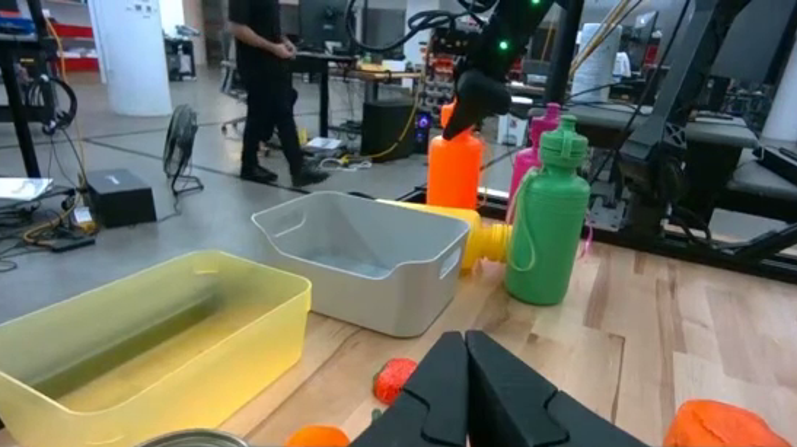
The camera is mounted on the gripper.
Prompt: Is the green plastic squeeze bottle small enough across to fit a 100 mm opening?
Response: yep

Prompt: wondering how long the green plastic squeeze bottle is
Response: approximately 194 mm

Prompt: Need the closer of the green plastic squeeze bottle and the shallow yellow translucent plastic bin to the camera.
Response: the shallow yellow translucent plastic bin

